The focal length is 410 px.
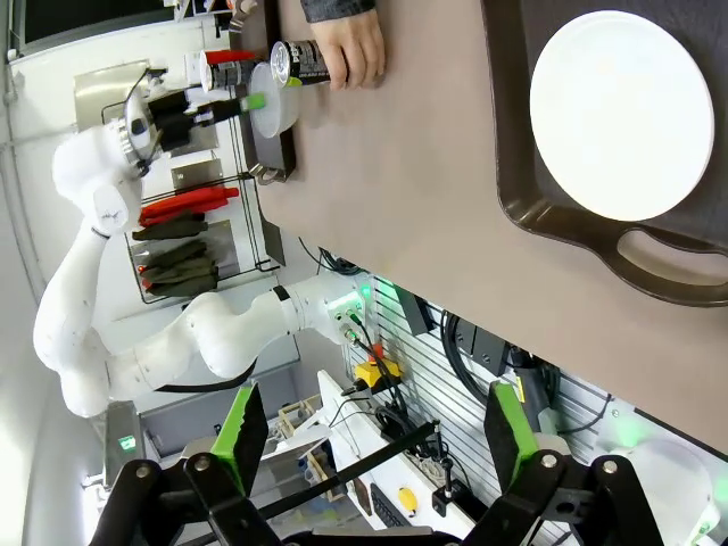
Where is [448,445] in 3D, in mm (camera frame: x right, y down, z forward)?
(168, 347, 823)

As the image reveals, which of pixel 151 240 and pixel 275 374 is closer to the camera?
pixel 151 240

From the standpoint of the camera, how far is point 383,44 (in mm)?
408

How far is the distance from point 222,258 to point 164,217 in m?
0.91

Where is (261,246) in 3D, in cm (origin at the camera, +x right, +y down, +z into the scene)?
(-133.3, -44.0, 493.9)

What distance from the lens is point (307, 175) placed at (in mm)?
699

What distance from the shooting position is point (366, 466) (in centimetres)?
61.4

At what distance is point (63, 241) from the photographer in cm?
358.6

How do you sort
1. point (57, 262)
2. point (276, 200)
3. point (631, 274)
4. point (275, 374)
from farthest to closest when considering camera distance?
1. point (275, 374)
2. point (57, 262)
3. point (276, 200)
4. point (631, 274)

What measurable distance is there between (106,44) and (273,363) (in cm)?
433.3

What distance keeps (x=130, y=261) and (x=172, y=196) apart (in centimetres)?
86.2

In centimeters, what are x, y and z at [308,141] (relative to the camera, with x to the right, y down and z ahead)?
(-10.1, -23.4, 65.6)

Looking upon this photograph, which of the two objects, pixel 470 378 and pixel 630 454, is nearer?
pixel 630 454

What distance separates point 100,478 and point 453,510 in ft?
14.47

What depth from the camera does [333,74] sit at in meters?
0.39

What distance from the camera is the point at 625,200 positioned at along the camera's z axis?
189 millimetres

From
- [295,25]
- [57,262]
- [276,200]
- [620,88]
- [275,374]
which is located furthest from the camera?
[275,374]

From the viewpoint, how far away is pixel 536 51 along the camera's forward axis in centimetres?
25.5

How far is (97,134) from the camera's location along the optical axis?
19.61 inches

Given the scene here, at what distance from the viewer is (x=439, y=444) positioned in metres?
0.79

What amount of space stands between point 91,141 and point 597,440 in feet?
2.75

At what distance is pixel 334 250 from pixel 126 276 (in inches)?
169.36

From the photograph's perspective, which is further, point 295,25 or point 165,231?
point 165,231
